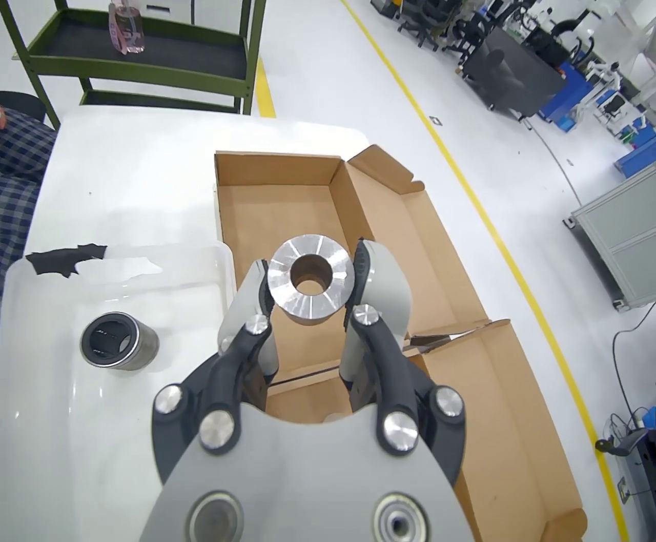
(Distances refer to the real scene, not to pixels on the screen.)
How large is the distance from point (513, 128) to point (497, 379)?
3104mm

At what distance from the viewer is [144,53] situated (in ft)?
2.48

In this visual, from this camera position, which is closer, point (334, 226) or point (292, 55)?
point (334, 226)

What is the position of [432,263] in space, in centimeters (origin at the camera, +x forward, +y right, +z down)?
(48.4, 22.7, 0.7)

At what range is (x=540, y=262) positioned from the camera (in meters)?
1.52

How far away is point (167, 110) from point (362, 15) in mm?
3466

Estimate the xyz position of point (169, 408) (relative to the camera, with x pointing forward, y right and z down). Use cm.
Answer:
(6.6, -4.2, 4.1)

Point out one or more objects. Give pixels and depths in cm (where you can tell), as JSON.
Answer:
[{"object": "bearing", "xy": [119, 341], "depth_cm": 25.6}, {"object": "shiny metal ring", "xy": [311, 278]}]

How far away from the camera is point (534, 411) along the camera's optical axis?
36.4 cm

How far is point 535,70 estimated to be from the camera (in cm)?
203.4

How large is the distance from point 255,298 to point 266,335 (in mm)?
20

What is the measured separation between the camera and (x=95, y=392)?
24.9cm

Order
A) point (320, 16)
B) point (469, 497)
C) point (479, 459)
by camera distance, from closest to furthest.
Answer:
1. point (469, 497)
2. point (479, 459)
3. point (320, 16)

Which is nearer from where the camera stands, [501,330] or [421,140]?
[501,330]

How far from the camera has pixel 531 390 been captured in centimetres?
37.5

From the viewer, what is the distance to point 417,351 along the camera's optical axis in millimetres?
302

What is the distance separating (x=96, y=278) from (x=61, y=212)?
0.512 ft

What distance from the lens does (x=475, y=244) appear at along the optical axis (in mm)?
1394
